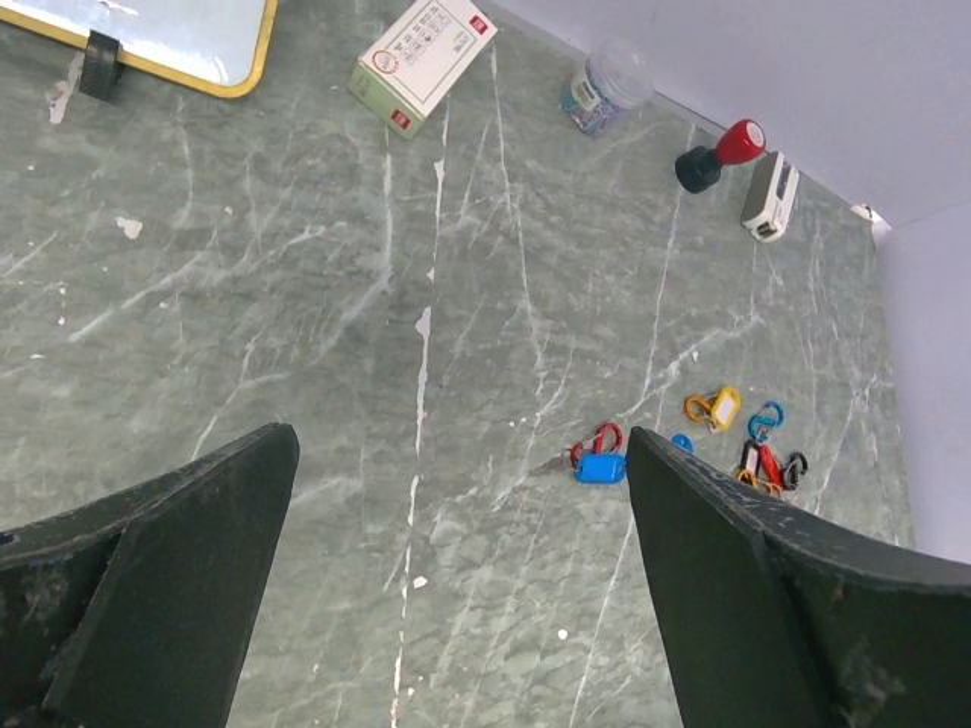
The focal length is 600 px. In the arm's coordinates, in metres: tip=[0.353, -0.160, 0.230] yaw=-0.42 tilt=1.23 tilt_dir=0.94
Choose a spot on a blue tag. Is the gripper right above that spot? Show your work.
Blue tag: at (598, 469)
Where the gripper would land: (288, 502)
Error right in the picture ≈ 0.216 m
Error up in the picture ≈ 0.033 m
Picture right, in the arm's axes = (cos(yaw), sin(yaw)) = (cos(-0.42), sin(-0.42)) = (0.913, -0.408)
Picture up, in the arm's axes = (-sin(yaw), cos(yaw)) = (0.408, 0.913)
Move = error right × picture right + error up × picture up = 0.216 × (0.913, -0.408) + 0.033 × (0.408, 0.913) = (0.211, -0.058) m
Target = tip + move = (0.353, -0.160) + (0.211, -0.058) = (0.564, -0.218) m
Distance to move = √(0.211² + (-0.058)²) = 0.219 m
Lined up (within 0.02 m)? 0.219 ≥ 0.02, so no
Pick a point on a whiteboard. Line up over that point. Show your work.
Whiteboard: at (201, 44)
Where the gripper would land: (288, 502)
Error right in the picture ≈ -0.084 m
Error up in the picture ≈ 0.239 m
Picture right, in the arm's axes = (cos(yaw), sin(yaw)) = (cos(-0.42), sin(-0.42)) = (0.913, -0.408)
Picture up, in the arm's axes = (-sin(yaw), cos(yaw)) = (0.408, 0.913)
Move = error right × picture right + error up × picture up = -0.084 × (0.913, -0.408) + 0.239 × (0.408, 0.913) = (0.021, 0.252) m
Target = tip + move = (0.353, -0.160) + (0.021, 0.252) = (0.374, 0.092) m
Distance to move = √(0.021² + 0.252²) = 0.253 m
Already lined up (within 0.02 m)? 0.253 ≥ 0.02, so no
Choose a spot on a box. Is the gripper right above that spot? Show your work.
Box: at (410, 69)
Where the gripper would land: (288, 502)
Error right in the picture ≈ 0.039 m
Error up in the picture ≈ 0.280 m
Picture right, in the arm's axes = (cos(yaw), sin(yaw)) = (cos(-0.42), sin(-0.42)) = (0.913, -0.408)
Picture up, in the arm's axes = (-sin(yaw), cos(yaw)) = (0.408, 0.913)
Move = error right × picture right + error up × picture up = 0.039 × (0.913, -0.408) + 0.280 × (0.408, 0.913) = (0.150, 0.240) m
Target = tip + move = (0.353, -0.160) + (0.150, 0.240) = (0.503, 0.080) m
Distance to move = √(0.150² + 0.240²) = 0.283 m
Lined up (within 0.02 m)? 0.283 ≥ 0.02, so no
